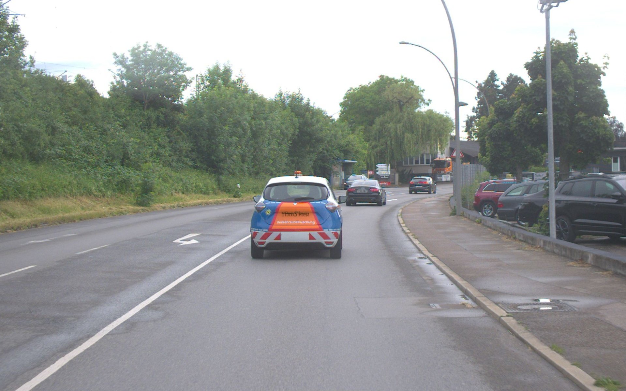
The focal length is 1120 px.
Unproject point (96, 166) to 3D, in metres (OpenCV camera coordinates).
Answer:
(-8.86, -1.01, 46.01)

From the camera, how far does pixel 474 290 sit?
14.8 m

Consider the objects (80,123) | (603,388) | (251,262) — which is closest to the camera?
(603,388)

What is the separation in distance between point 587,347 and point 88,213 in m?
29.1

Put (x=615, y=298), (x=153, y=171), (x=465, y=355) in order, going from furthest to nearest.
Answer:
(x=153, y=171)
(x=615, y=298)
(x=465, y=355)

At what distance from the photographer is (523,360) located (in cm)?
928

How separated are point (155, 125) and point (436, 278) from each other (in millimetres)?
48432

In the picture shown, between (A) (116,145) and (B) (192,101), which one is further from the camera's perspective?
(B) (192,101)

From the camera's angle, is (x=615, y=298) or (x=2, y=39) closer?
(x=615, y=298)

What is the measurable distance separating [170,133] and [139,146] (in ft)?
25.5

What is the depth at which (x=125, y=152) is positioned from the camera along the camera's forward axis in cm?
5199

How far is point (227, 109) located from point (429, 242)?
47.3m

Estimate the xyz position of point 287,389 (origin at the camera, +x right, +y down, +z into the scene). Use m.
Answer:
(-0.16, 1.39, 7.92)

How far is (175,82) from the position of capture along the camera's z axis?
64.2m

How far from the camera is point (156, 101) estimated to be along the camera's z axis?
65.2 m

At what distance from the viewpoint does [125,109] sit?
56.8m

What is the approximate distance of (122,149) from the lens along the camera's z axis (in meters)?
52.0

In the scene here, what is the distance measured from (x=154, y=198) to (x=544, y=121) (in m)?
24.0

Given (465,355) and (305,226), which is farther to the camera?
(305,226)

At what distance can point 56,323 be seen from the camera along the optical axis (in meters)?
11.3

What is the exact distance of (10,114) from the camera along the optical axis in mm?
38155

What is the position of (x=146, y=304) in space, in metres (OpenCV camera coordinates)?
(-1.88, 1.29, 12.80)

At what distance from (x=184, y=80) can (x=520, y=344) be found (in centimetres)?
5639
